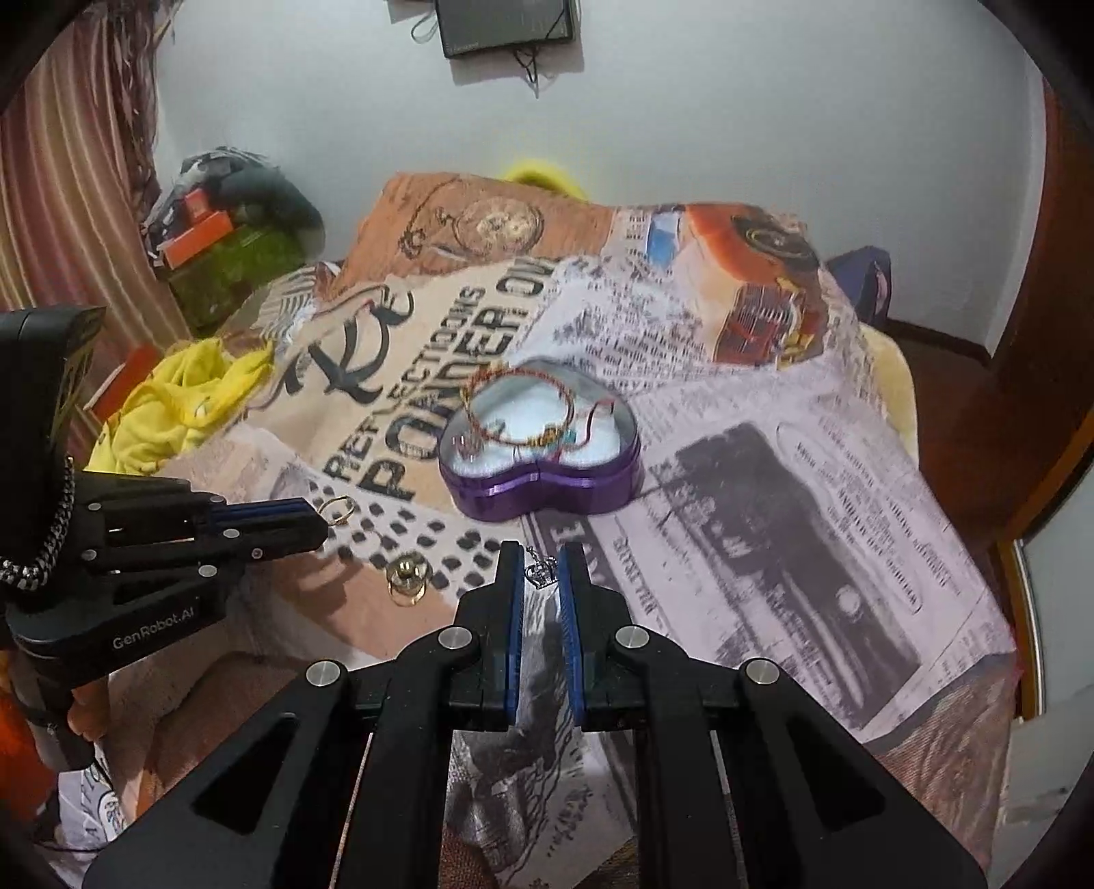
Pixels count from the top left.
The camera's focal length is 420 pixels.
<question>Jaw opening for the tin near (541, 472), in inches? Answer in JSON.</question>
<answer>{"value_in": 4.0}</answer>
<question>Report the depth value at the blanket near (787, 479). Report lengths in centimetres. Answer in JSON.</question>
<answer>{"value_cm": 19.3}</answer>
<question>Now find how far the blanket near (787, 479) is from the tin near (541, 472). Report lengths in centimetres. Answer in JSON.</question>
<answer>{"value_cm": 13.0}</answer>
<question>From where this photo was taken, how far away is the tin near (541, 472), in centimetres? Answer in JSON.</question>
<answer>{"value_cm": 19.6}</answer>
